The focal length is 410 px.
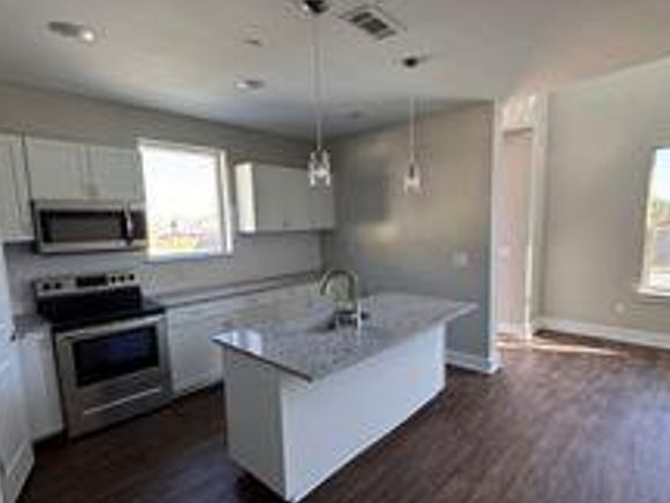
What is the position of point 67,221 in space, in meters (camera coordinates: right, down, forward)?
(-2.03, -0.22, 3.34)

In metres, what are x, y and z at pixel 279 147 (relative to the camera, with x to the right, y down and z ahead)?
(-0.66, -1.27, 5.21)

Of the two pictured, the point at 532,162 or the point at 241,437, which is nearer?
the point at 241,437

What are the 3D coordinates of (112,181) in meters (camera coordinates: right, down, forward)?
(-1.82, -0.57, 3.58)

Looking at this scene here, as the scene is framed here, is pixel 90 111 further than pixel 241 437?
Yes

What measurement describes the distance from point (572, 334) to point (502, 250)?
1466 mm

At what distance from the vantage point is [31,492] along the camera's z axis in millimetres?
2573

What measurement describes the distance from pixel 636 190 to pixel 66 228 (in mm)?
5804

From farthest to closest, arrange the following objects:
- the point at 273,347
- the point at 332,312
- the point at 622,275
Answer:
the point at 622,275
the point at 332,312
the point at 273,347

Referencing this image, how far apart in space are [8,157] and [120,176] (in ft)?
2.35

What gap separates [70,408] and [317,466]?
6.29ft

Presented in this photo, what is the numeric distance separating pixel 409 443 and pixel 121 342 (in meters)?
2.33

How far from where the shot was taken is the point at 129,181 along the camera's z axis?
3671mm

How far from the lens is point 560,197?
17.2ft

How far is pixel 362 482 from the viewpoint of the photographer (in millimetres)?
2434

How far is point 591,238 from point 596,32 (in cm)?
340

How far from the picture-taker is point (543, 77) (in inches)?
123

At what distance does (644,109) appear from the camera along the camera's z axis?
4507mm

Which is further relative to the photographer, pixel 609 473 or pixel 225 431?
pixel 225 431

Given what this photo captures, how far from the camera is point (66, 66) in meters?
2.99

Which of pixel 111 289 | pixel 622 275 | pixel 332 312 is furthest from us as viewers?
pixel 622 275

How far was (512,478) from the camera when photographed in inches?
94.2

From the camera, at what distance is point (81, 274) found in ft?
11.6
